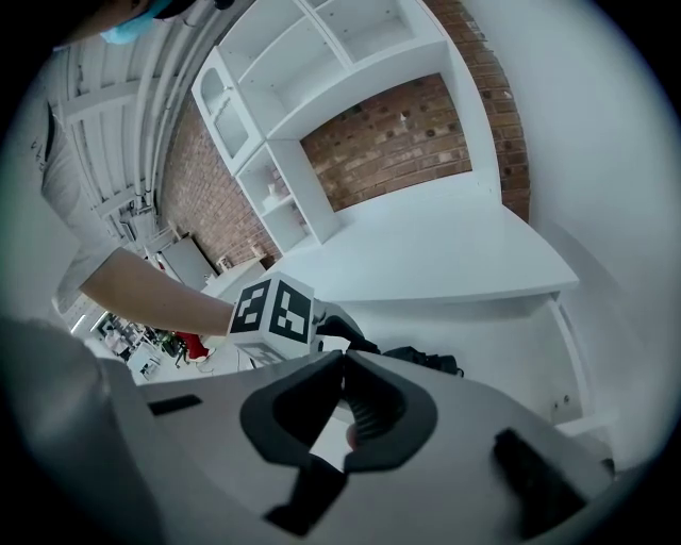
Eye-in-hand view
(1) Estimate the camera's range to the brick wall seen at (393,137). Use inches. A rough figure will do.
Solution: 24
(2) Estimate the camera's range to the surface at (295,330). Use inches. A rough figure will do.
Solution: 6
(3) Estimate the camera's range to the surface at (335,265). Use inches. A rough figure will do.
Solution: 20
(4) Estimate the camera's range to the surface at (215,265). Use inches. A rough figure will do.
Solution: 86
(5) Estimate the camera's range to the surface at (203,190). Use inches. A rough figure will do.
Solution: 51
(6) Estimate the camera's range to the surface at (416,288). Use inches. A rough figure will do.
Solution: 11
